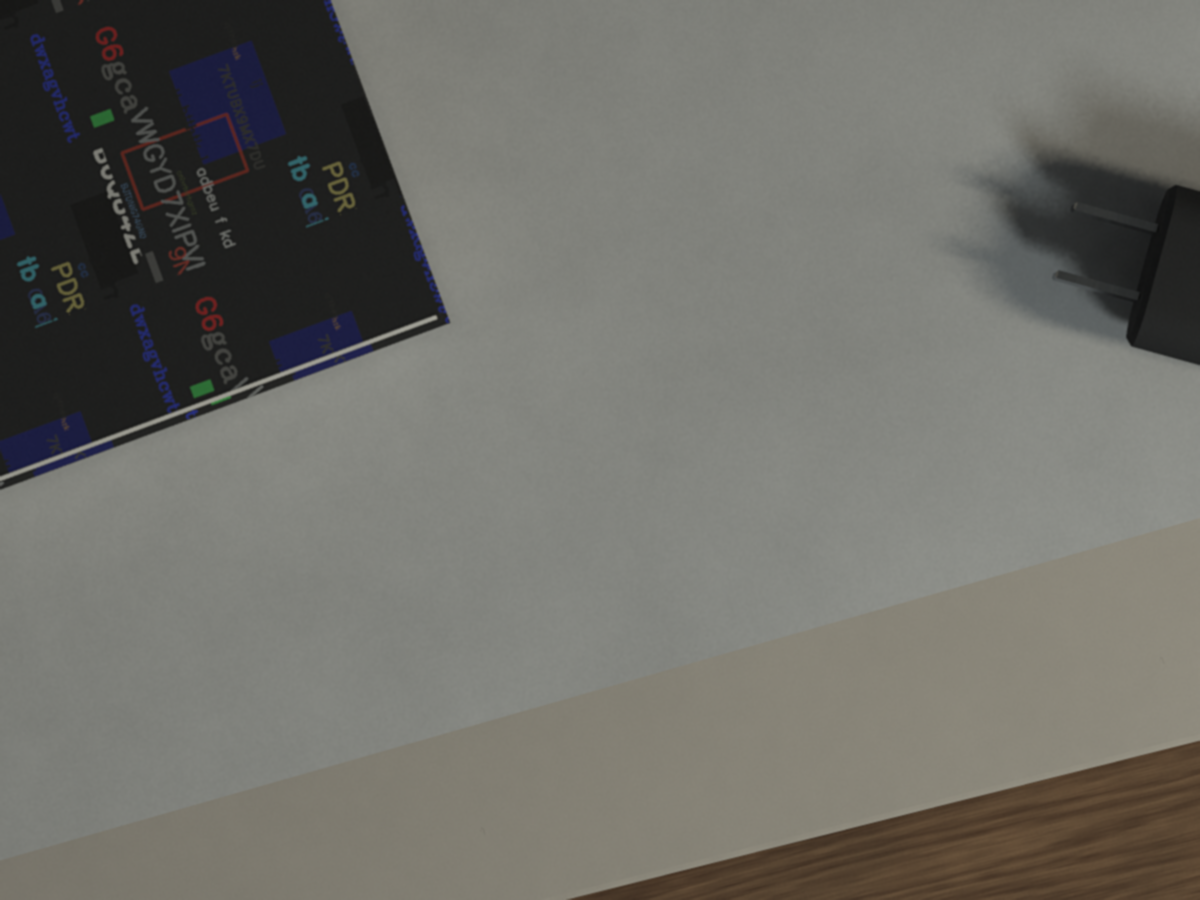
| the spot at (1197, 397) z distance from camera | 32 inches. |
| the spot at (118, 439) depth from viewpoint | 32 inches. |
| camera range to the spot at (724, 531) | 32 inches. |
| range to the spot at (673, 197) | 32 inches. |
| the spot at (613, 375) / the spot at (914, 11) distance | 3 inches. |
